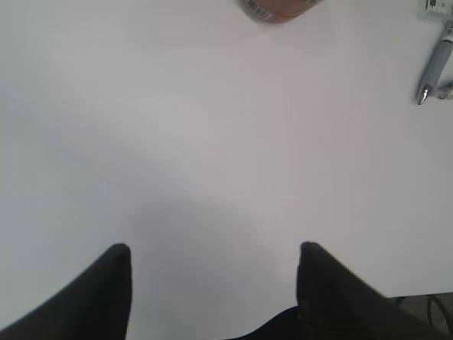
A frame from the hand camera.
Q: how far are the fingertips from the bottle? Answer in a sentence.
The Euclidean distance from the gripper fingertips to the bottle is 204mm.
